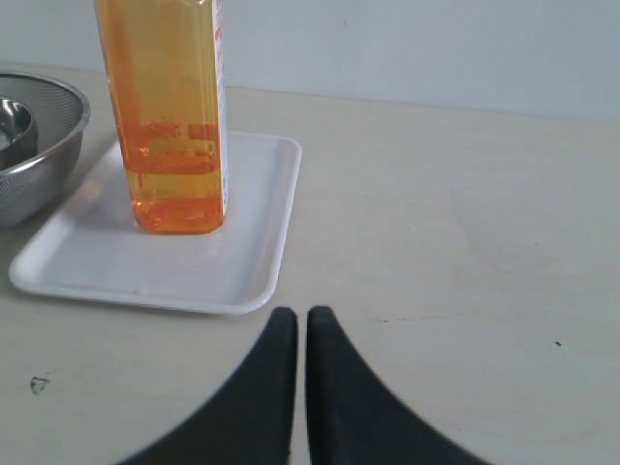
the spot at (62, 303) distance from lens - 33 cm.
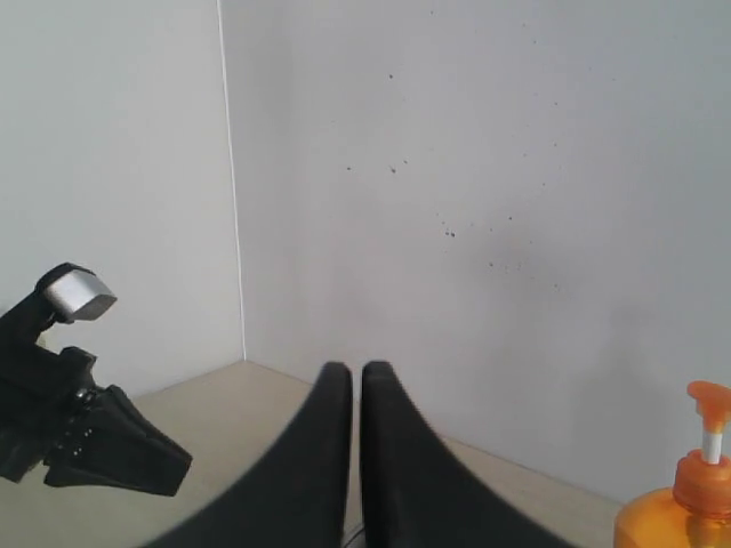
the spot at (535, 331) distance from lens - 75 cm.
